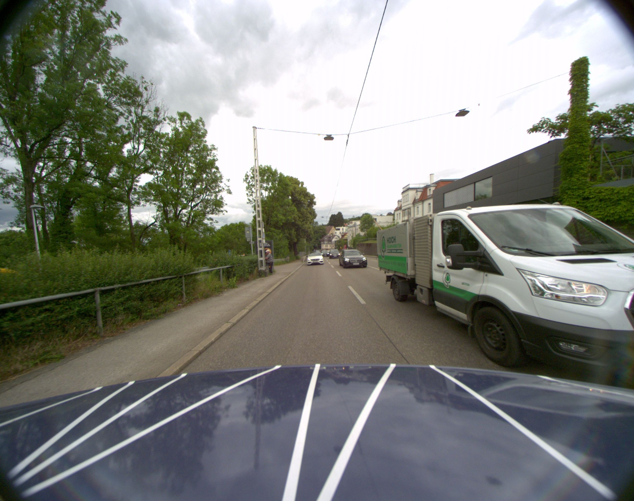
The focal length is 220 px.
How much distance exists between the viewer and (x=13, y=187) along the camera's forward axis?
18.9 meters

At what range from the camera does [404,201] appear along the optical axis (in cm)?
5190

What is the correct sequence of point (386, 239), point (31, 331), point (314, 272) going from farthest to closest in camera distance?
point (314, 272), point (386, 239), point (31, 331)

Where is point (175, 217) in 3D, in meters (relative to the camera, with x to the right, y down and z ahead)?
(-16.11, -4.01, 25.09)

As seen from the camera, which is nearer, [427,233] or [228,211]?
[427,233]

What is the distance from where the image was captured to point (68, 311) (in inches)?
143

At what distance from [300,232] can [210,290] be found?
29435 millimetres

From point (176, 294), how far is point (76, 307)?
8.04ft

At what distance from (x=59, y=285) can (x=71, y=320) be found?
1.95ft

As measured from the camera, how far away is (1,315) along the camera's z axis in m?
2.88

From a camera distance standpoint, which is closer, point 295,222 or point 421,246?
point 421,246

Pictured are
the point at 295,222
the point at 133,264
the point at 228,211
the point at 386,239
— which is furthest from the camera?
the point at 295,222

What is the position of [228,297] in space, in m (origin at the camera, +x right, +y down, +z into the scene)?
(-3.36, 1.65, 8.29)

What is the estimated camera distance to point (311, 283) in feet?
36.3

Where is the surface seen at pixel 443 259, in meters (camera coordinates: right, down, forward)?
(2.18, 0.12, 3.86)

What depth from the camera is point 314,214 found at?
141 ft

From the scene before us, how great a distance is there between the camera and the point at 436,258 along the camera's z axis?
4.11 meters

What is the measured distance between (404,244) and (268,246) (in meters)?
13.0

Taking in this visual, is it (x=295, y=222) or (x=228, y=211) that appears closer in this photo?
(x=228, y=211)

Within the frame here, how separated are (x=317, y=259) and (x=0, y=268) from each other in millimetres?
20964

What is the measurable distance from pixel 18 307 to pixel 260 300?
16.6 ft

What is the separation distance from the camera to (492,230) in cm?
463

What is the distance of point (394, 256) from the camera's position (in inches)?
239
